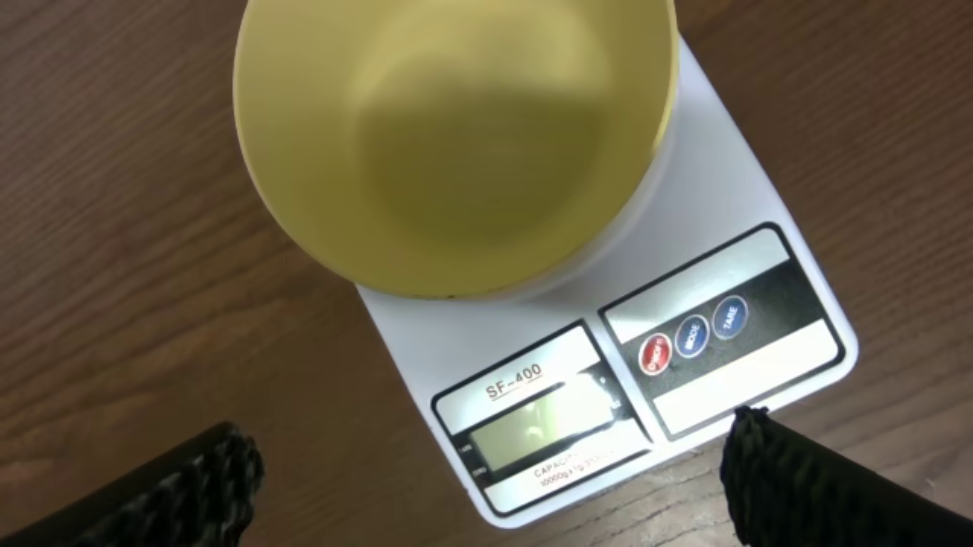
Input: Give the true size of the display along its longest axis. (in cm)
Output: About 5.3 cm.
Input: Quick check: the display wider than 3 cm? Answer yes or no.
Output: No.
Input: What's the length of the vector from the white scale at (579, 379) to the display at (563, 415) (cm)?
Output: I'd say 1.6 cm.
